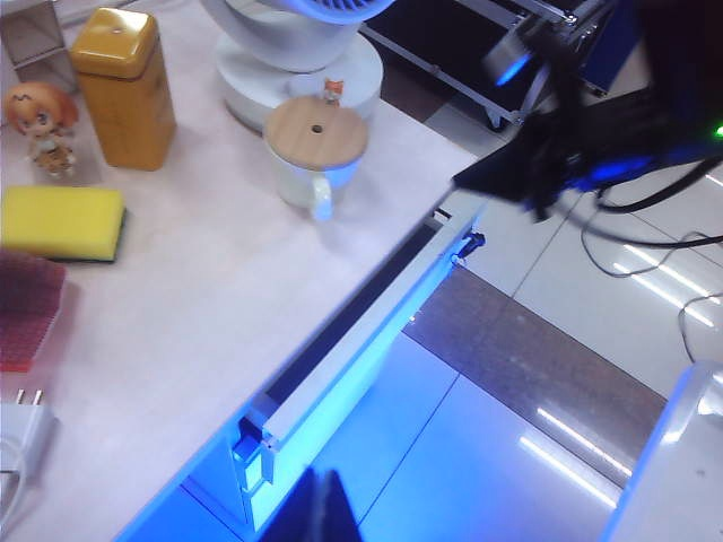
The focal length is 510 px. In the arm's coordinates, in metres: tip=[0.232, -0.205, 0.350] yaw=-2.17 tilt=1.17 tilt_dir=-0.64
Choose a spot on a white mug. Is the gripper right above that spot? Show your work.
White mug: pixel (314, 191)
Where the gripper would land: below the picture
Offset right in the picture ≈ -0.025 m
Offset up in the picture ≈ 0.336 m
Picture right, in the arm's axes = (cos(yaw), sin(yaw)) = (cos(-2.17), sin(-2.17)) = (-0.564, -0.826)
Picture up, in the arm's axes = (-sin(yaw), cos(yaw)) = (0.826, -0.564)
Move = offset right × picture right + offset up × picture up = -0.025 × (-0.564, -0.826) + 0.336 × (0.826, -0.564) = (0.292, -0.169) m
Target = tip + move = (0.232, -0.205) + (0.292, -0.169) = (0.524, -0.374) m
Length of the move = √(0.292² + (-0.169)²) = 0.337 m
Lined up (within 0.02 m)? 0.337 ≥ 0.02, so no
